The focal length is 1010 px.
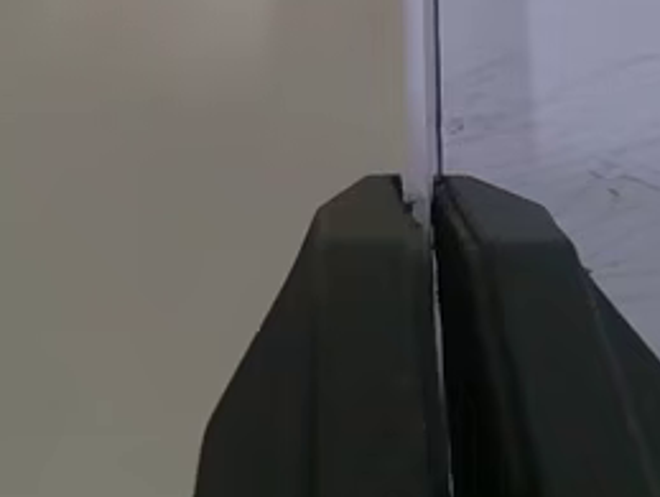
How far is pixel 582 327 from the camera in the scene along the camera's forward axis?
70mm

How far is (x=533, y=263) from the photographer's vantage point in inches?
2.94

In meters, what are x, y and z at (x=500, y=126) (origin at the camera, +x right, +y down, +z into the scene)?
(0.018, -0.013, 0.108)

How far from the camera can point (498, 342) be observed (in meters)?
0.069

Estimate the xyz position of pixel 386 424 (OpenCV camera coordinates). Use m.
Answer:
(0.003, 0.011, 0.064)

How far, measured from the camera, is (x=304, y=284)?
0.076m

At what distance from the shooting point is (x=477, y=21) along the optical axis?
0.357 feet

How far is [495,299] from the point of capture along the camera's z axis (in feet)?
0.235

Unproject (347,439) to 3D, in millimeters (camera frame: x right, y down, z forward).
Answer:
(1, 12, 64)

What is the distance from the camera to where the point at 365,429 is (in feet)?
0.210

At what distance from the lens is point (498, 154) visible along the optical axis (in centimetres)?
10.8

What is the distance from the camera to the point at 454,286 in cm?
7.9
